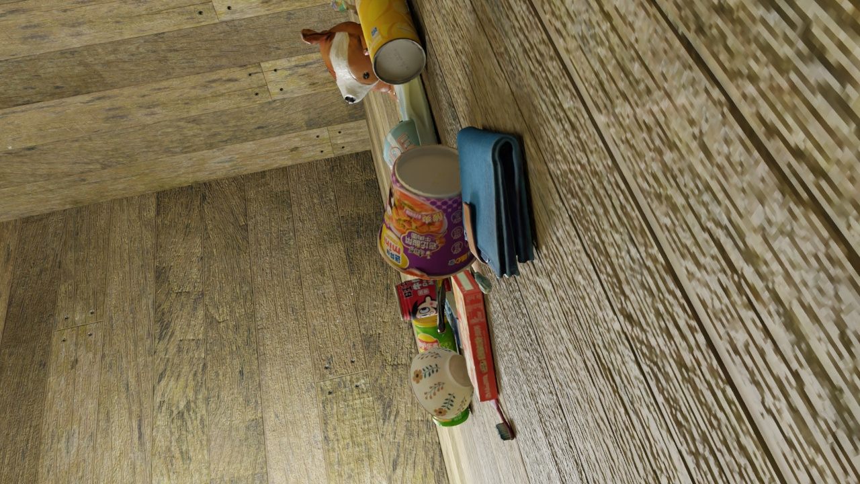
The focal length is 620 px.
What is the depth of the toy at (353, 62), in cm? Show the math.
Edges: (301, 31), (394, 99)
True size across the line of sight ≈ 17.8 cm
Size in pixels = √((394 − 301)² + (99 − 31)²) = 115 px
Depth = focal length × true size ÷ size in pixels = 620 × 17.8 ÷ 115 = 96.0 cm
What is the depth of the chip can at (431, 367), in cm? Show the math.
Edges: (424, 318), (452, 426)
True size across the line of sight ≈ 20.5 cm
Size in pixels = √((452 − 424)² + (426 − 318)²) = 112 px
Depth = focal length × true size ÷ size in pixels = 620 × 20.5 ÷ 112 = 113.5 cm
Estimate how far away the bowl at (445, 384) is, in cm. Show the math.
Edges: (441, 347), (441, 421)
True size across the line of sight ≈ 11.6 cm
Size in pixels = 421 − 347 = 74 px
Depth = focal length × true size ÷ size in pixels = 620 × 11.6 ÷ 74 = 97.2 cm
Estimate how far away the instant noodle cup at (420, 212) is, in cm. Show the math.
Edges: (425, 145), (426, 279)
True size across the line of sight ≈ 13.4 cm
Size in pixels = √((426 − 425)² + (279 − 145)²) = 134 px
Depth = focal length × true size ÷ size in pixels = 620 × 13.4 ÷ 134 = 62.0 cm
